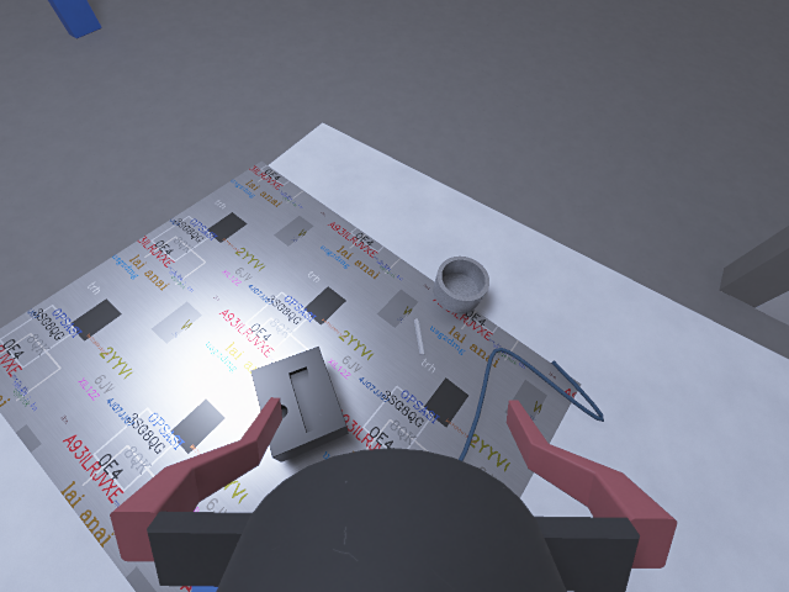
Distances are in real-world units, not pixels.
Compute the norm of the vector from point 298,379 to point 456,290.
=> 0.189 m
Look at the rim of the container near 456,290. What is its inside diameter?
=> 0.046 m
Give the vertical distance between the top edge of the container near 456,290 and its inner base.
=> 0.025 m
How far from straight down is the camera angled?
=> 30 degrees
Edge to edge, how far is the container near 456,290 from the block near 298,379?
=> 0.134 m
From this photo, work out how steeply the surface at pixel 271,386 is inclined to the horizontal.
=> 0 degrees
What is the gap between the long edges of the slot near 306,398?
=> 0.016 m
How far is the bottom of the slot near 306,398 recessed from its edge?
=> 0.007 m
